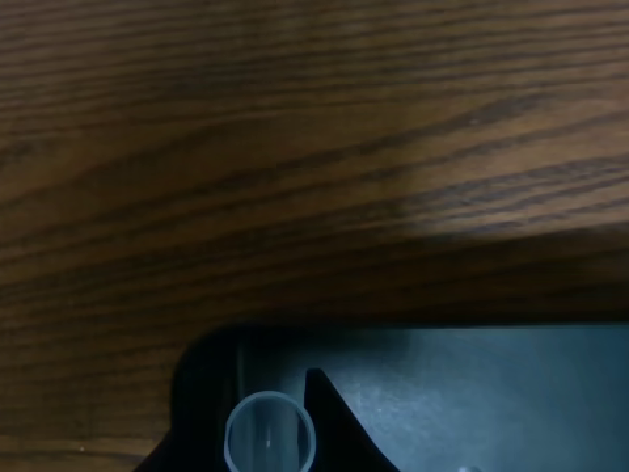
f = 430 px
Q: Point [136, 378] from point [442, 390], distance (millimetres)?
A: 115 mm
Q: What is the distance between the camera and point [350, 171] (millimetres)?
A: 157 mm
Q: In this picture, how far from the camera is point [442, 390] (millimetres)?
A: 155 mm
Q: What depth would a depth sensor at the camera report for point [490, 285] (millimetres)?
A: 156 mm
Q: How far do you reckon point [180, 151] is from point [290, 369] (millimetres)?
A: 92 mm
